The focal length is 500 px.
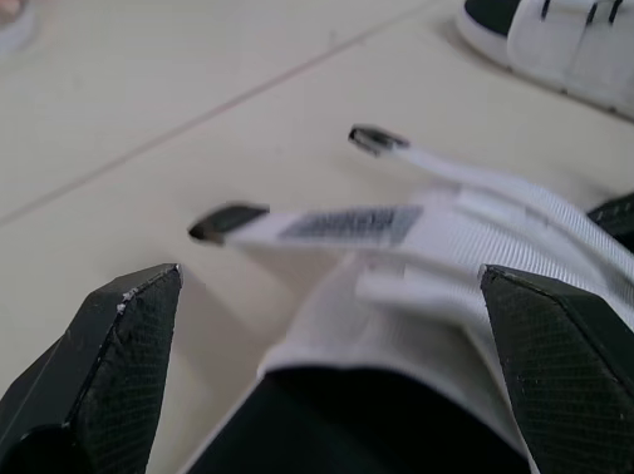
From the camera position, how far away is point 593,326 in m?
0.07

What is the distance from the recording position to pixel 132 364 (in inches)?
2.82

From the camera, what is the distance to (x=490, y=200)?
0.16m

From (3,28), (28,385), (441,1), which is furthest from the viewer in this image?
(441,1)

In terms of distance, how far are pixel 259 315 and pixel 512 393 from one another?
11.7cm

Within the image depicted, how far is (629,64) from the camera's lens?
0.33 meters

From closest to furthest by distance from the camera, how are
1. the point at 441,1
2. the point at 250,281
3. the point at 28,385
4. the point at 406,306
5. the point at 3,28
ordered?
1. the point at 28,385
2. the point at 406,306
3. the point at 250,281
4. the point at 3,28
5. the point at 441,1

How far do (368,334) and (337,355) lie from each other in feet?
0.04

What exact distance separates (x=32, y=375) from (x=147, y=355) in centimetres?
2.0

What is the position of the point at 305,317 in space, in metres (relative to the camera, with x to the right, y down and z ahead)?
(-0.004, 0.027, 0.163)

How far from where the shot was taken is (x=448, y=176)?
0.560 ft

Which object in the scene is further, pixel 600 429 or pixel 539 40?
pixel 539 40

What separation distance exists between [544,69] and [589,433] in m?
0.34

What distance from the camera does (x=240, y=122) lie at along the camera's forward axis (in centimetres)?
27.5

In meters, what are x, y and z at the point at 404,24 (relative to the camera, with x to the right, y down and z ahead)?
(0.070, -0.170, 0.401)

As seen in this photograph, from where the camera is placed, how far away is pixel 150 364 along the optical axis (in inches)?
3.13

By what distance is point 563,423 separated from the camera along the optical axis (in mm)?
73

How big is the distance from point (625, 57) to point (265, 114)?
0.778 feet

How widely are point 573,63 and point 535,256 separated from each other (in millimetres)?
260

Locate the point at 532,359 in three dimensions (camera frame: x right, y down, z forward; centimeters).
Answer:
(3.6, 2.0, 8.3)

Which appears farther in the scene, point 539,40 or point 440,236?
point 539,40

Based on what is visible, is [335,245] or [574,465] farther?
[335,245]

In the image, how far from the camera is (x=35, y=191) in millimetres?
216
